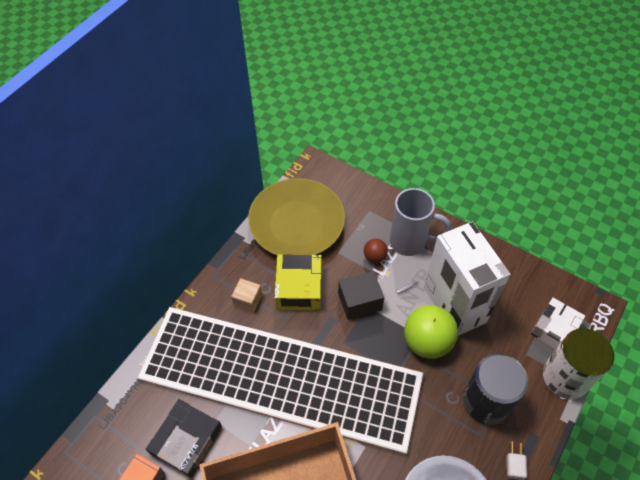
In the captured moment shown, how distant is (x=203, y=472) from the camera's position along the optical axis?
88.0cm

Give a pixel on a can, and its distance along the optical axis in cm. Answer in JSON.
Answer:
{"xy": [578, 363], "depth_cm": 92.3}

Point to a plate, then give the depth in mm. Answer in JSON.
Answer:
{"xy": [296, 217], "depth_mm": 1192}

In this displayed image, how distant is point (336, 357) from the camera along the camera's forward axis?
1030mm

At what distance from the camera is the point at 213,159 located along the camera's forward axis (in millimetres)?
1288

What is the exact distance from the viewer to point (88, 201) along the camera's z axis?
3.325 ft

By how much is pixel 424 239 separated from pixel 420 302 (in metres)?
0.111

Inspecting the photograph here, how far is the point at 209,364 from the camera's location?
1.028m

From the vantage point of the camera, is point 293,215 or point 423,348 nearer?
point 423,348

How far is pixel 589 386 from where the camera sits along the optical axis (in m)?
0.960

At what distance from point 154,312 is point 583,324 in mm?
848

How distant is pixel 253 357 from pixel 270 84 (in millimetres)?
1589

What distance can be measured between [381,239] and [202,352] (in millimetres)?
376

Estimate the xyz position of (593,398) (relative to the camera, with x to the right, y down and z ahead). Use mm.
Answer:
(748, 433, 1759)

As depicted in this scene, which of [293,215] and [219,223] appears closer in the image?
[293,215]

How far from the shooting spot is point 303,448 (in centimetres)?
95.8

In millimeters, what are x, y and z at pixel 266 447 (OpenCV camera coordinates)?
(-75, 289, 897)

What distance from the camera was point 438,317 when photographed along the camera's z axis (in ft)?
3.280

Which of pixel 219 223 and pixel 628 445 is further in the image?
pixel 628 445
